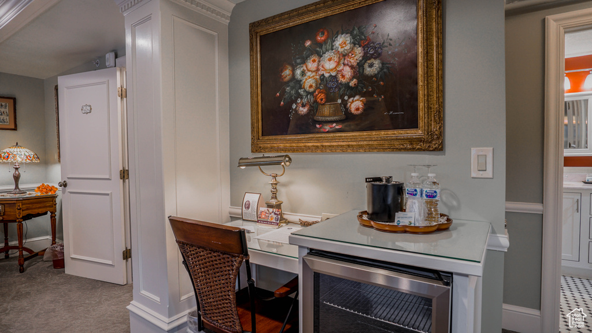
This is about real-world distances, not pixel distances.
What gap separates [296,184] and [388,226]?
870 millimetres

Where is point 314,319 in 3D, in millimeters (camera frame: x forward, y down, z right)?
(1222, 618, 76)

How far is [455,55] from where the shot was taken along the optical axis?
149 centimetres

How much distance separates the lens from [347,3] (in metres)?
1.77

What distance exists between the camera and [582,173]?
3484 mm

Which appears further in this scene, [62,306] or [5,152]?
[5,152]

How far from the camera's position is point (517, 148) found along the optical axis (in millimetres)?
2170

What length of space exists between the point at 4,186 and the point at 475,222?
217 inches

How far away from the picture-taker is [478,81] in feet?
4.73

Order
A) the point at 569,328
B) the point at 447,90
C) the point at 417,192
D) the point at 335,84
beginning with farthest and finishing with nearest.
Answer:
the point at 569,328
the point at 335,84
the point at 447,90
the point at 417,192

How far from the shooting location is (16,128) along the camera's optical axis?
13.8 ft

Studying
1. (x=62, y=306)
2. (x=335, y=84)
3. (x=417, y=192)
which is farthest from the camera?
(x=62, y=306)

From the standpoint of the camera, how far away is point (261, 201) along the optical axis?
2047 mm

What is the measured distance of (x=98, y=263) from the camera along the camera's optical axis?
3.25 meters

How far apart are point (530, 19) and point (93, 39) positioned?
3870mm

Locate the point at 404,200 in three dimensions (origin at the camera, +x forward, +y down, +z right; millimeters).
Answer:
(1560, 178, 559)

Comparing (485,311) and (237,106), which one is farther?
(237,106)

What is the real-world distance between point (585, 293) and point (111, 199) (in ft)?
15.1

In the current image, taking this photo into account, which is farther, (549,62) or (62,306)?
(62,306)

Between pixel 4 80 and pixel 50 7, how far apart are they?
267 centimetres

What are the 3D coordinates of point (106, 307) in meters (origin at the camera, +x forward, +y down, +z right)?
(2.65, 1.24, -1.67)

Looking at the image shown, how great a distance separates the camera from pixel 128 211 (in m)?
3.11

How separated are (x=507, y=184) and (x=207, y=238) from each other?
2.12 metres
